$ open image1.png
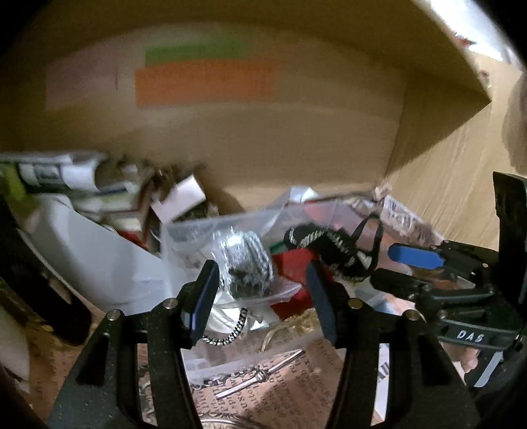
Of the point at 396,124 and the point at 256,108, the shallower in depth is the point at 256,108.
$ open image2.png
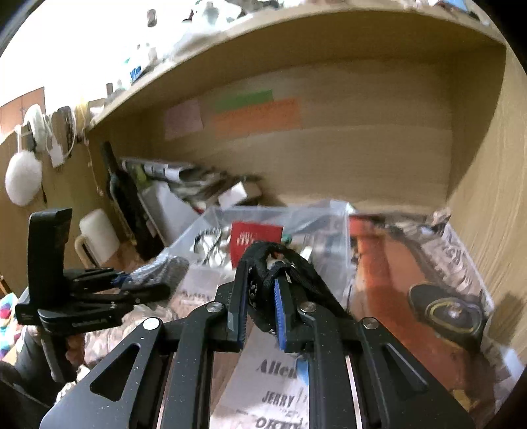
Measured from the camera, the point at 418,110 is 24.3 cm away.
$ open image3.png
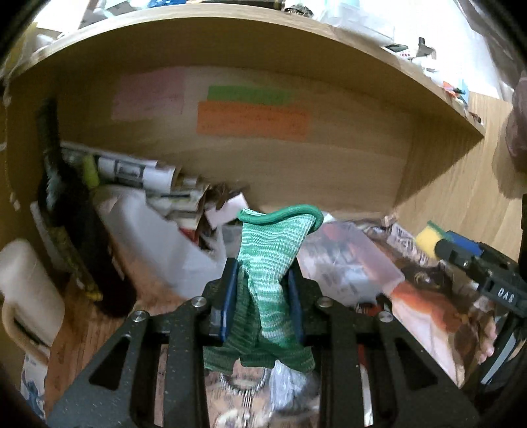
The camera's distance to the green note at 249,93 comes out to 31.4 cm.
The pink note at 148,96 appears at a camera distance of 27.3 cm.
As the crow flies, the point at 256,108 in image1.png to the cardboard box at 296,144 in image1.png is 9.8 cm.
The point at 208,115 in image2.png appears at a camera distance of 43.0 cm.
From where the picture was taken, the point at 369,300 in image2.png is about 23.1 cm away.
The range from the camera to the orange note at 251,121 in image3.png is 34.1 cm.
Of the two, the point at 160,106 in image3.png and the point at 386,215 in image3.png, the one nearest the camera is the point at 160,106 in image3.png.
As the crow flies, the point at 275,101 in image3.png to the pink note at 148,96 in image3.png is 23.3 cm.
